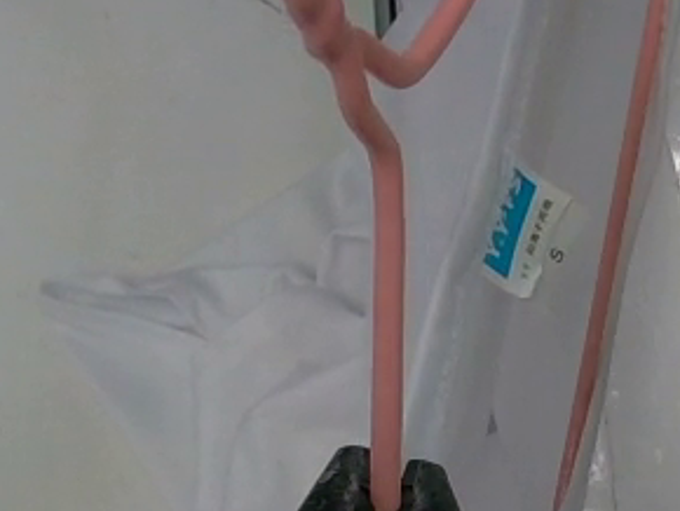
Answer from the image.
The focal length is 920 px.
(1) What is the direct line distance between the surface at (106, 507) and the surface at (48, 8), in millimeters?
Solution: Roughly 319 millimeters.
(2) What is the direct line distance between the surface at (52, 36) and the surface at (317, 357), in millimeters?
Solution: Roughly 271 millimeters.
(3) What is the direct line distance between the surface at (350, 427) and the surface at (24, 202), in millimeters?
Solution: Roughly 229 millimeters.
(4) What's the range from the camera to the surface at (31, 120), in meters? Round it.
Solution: Roughly 0.56 meters.
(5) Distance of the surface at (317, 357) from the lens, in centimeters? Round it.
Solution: Roughly 47 centimeters.
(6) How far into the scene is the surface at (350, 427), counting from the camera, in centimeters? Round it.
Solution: Roughly 45 centimeters.
